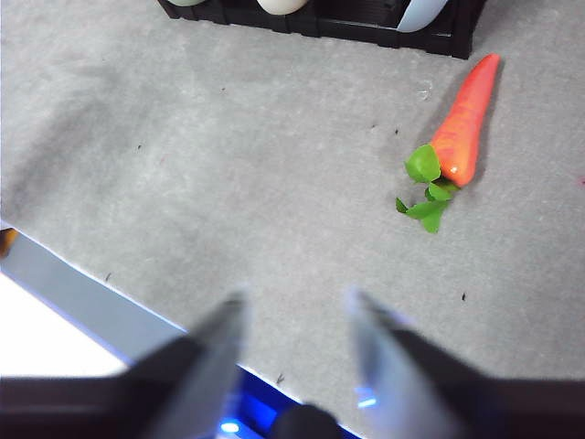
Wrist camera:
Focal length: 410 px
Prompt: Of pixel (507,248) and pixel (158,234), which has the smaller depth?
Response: Pixel (507,248).

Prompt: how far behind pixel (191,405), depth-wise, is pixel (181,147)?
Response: Roughly 0.395 meters.

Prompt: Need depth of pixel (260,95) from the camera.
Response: Roughly 0.469 meters.

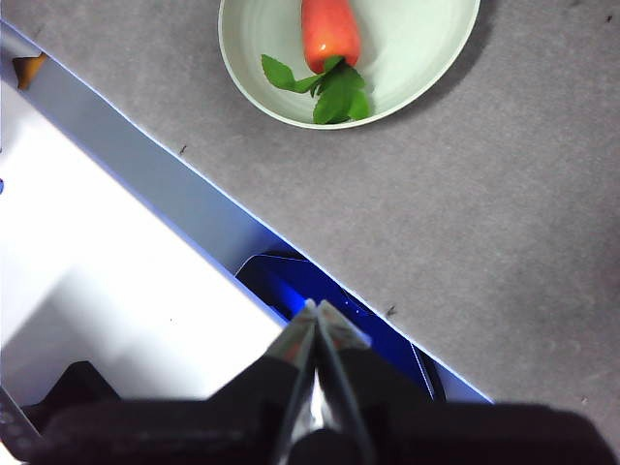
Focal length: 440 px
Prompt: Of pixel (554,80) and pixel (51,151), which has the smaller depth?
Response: Pixel (554,80).

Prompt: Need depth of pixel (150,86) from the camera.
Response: Roughly 0.393 meters.

